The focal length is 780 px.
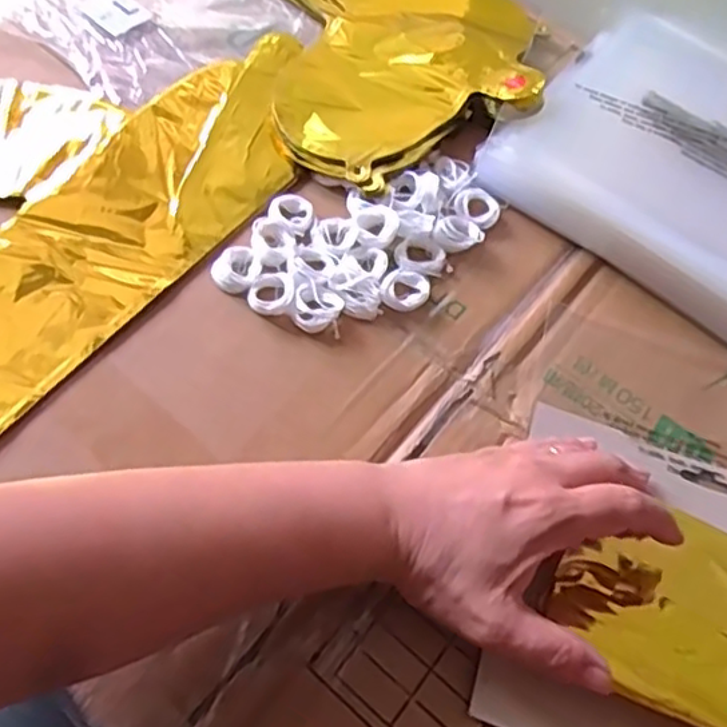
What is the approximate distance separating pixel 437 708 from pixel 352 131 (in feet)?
1.14

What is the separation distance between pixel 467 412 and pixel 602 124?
0.24 metres

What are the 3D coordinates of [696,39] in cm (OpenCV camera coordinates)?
(25.3, -24.6, 58.3)

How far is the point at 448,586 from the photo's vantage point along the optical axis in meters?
0.34

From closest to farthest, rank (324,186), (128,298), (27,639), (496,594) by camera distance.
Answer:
(27,639) < (496,594) < (128,298) < (324,186)

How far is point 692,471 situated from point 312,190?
11.04 inches

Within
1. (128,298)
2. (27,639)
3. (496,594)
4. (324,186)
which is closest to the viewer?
(27,639)

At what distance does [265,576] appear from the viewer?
32.1 centimetres

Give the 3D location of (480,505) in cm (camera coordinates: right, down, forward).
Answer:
(5.1, 6.2, 35.1)

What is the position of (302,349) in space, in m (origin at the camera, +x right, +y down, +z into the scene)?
(-0.035, -0.008, 0.443)

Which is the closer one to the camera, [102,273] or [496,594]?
[496,594]

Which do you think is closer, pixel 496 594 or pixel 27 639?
pixel 27 639

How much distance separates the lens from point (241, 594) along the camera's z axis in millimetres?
318

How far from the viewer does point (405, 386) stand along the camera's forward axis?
44.4cm

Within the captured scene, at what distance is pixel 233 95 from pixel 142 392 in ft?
0.75

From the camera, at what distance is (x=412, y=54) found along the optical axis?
56.3 centimetres

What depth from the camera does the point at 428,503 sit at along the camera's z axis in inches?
13.82

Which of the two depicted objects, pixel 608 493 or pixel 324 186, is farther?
pixel 324 186

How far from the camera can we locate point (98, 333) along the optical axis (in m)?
0.43

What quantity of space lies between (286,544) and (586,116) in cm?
37.2

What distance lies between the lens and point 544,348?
1.532ft

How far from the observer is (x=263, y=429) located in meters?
0.42

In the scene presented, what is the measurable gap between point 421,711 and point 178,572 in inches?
5.46
